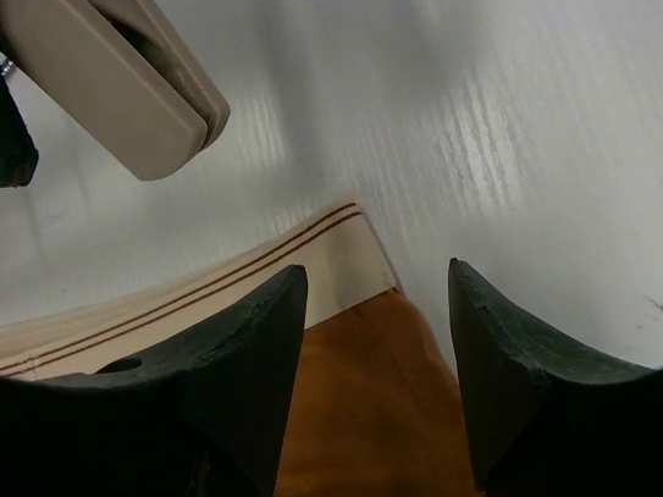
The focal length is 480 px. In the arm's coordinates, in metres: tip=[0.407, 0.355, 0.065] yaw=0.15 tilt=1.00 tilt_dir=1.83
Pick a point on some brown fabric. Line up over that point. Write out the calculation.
Brown fabric: at (368, 402)
Where the gripper would land: (393, 271)
Gap right in the image ≈ -0.010 m
Gap up in the image ≈ -0.047 m
Image right, in the arm's axes = (cos(yaw), sin(yaw)) = (cos(0.15), sin(0.15)) = (0.989, 0.149)
Image up, in the arm's axes = (-sin(yaw), cos(yaw)) = (-0.149, 0.989)
Move = gap right * image right + gap up * image up = -0.010 * (0.989, 0.149) + (-0.047) * (-0.149, 0.989) = (-0.003, -0.048) m
Goal = tip + move = (0.407, 0.355) + (-0.003, -0.048) = (0.404, 0.307) m
Length of the move = sqrt((-0.003)^2 + (-0.048)^2) = 0.048 m
Lined up to begin with (within 0.02 m)? 0.048 >= 0.02, so no
